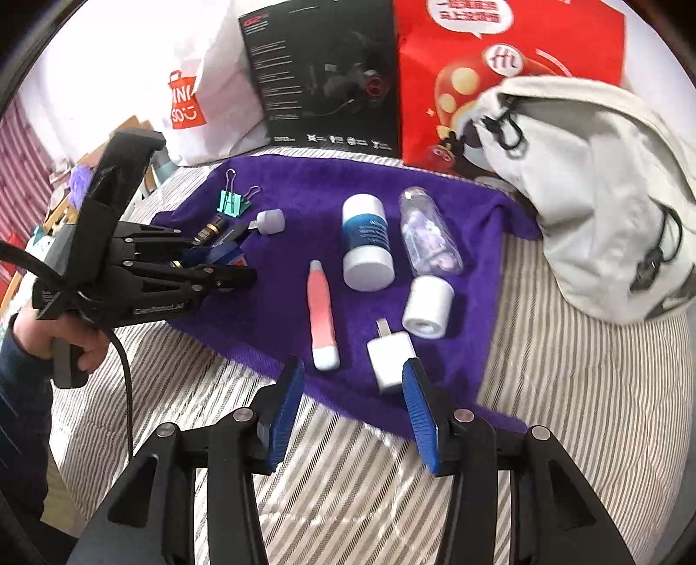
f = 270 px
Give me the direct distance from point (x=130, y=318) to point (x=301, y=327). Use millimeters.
121
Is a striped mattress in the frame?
yes
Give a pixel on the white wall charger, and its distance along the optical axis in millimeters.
(x=389, y=359), 147 mm
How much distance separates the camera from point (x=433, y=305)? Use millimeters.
161
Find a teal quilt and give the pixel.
teal quilt not visible
